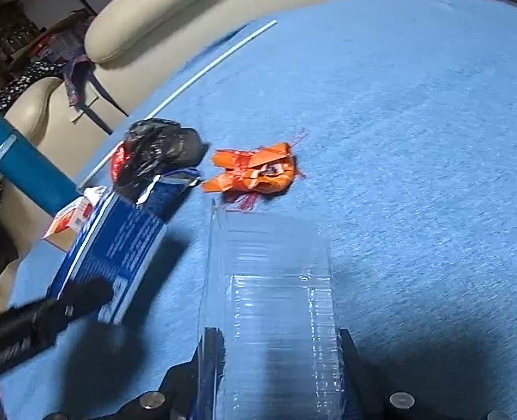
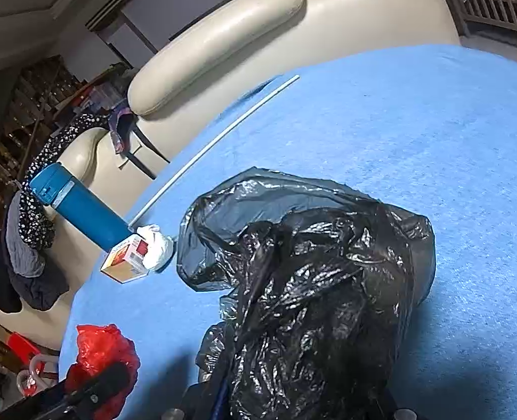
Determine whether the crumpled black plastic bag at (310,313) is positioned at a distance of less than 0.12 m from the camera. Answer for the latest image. yes
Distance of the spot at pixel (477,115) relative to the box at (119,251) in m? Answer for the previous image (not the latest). Looks like 0.264 m.
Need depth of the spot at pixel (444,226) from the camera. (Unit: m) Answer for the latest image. About 0.194 m.
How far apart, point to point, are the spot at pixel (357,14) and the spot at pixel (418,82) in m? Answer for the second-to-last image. Best guess: 0.267 m.
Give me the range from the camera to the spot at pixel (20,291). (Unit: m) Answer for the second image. Its depth is about 1.018 m.
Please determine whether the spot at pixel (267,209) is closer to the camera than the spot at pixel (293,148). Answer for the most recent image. yes
